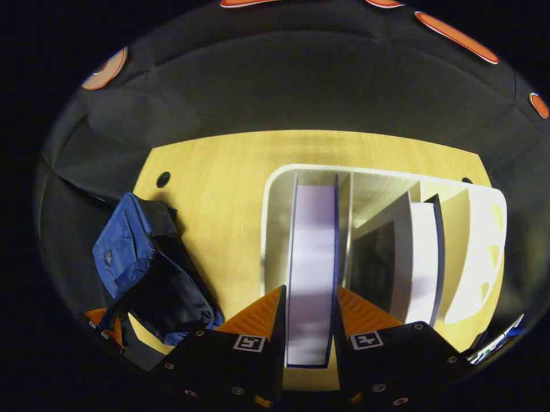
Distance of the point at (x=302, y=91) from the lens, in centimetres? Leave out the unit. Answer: 26.6
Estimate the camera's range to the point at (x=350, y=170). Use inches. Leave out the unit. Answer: 6.8
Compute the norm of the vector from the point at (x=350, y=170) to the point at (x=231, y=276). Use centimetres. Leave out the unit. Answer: 30.6
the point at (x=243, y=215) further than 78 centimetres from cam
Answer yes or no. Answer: no
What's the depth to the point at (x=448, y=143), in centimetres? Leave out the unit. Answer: 30.8
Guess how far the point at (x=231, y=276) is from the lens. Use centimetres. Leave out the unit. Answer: 33.7
